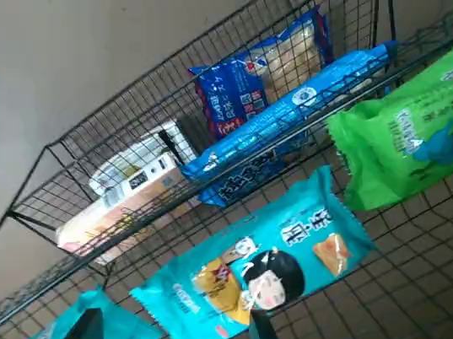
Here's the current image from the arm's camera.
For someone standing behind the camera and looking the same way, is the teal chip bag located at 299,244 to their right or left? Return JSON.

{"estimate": "right"}

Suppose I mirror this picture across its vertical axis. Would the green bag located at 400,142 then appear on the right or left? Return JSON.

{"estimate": "left"}

